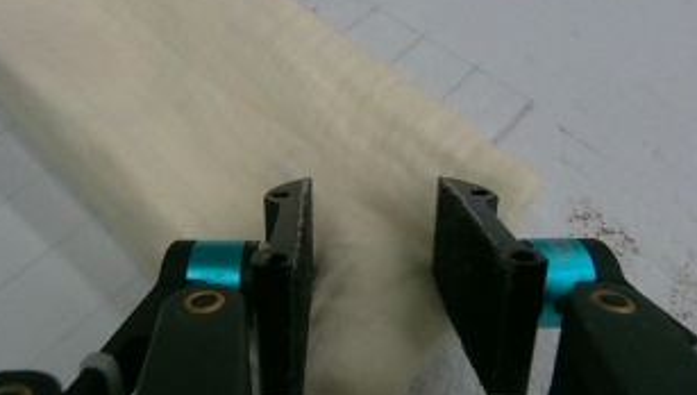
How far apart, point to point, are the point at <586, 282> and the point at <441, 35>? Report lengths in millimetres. 108 millimetres
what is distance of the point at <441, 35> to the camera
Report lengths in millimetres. 159 millimetres
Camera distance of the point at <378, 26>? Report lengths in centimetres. 15.9 centimetres
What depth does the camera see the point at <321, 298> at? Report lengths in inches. 3.8 inches
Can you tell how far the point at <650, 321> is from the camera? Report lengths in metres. 0.063 metres
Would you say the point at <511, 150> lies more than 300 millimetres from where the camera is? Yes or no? no
